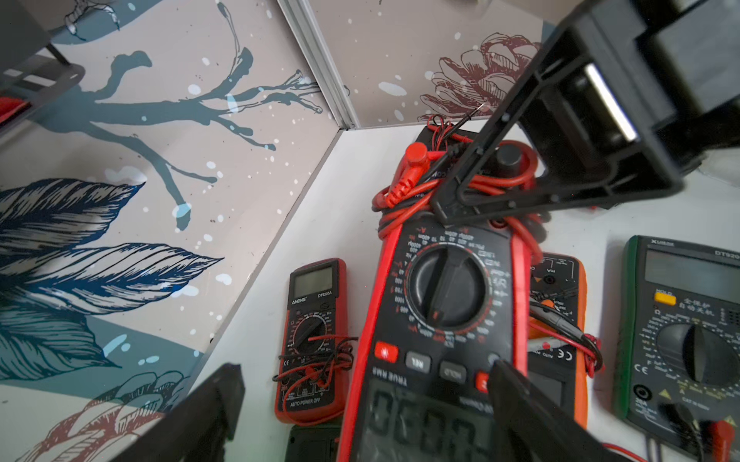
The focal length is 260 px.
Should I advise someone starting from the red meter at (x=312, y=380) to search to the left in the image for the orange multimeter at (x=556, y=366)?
no
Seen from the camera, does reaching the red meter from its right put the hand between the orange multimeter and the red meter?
yes
